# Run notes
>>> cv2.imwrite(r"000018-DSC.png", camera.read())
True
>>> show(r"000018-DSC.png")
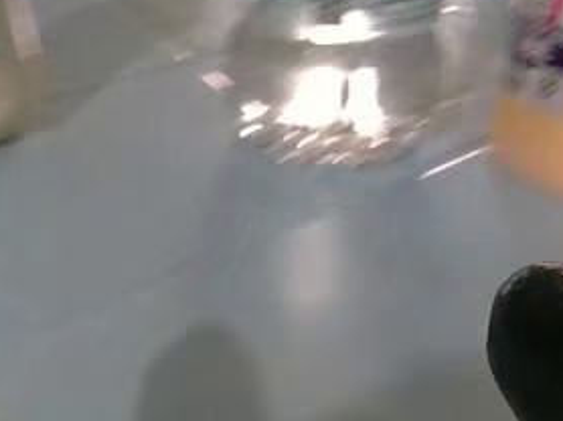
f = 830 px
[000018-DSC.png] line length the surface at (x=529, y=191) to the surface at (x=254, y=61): 3.5 inches
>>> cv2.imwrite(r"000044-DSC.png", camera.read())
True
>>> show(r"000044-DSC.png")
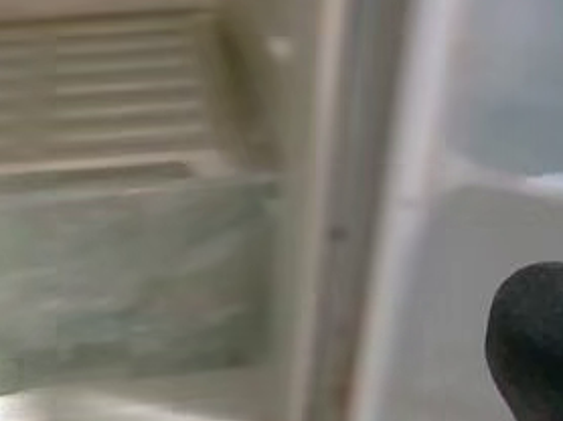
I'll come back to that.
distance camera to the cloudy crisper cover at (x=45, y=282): 26.8 inches
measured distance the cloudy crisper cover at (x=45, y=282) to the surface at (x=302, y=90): 11.4 inches
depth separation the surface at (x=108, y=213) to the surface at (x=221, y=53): 5.4 inches
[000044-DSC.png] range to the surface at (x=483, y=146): 15.5 inches
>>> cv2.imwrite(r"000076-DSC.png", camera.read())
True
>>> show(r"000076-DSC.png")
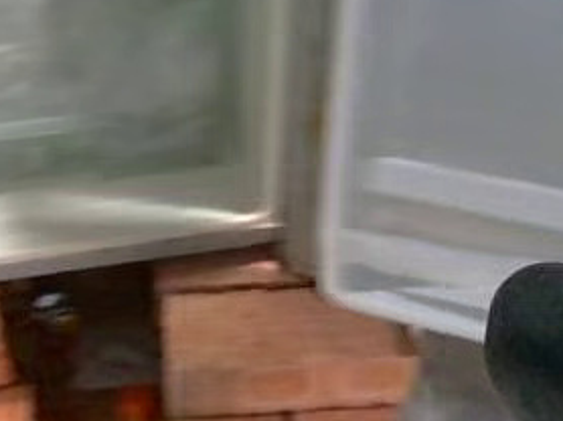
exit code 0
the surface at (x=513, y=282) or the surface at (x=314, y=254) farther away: The surface at (x=314, y=254)
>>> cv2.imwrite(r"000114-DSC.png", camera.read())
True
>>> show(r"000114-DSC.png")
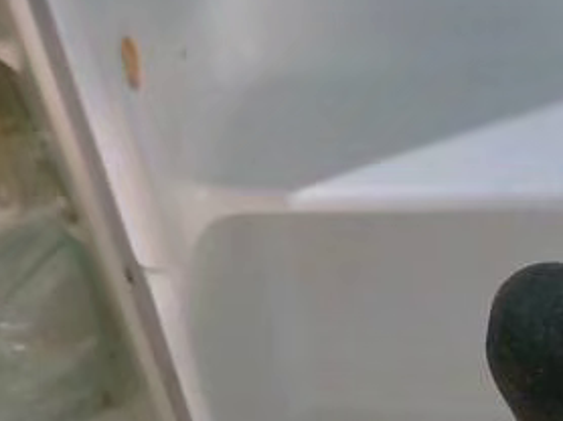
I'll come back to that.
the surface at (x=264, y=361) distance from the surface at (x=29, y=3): 7.2 inches
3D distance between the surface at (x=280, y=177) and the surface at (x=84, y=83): 2.8 inches
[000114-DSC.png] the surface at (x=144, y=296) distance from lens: 11.0 inches
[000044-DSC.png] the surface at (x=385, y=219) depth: 16.3 inches
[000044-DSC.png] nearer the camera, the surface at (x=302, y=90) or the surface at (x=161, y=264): The surface at (x=302, y=90)
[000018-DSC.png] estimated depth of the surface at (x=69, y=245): 9.2 inches
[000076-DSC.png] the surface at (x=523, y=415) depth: 3.9 inches
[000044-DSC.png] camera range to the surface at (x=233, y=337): 30.1 inches
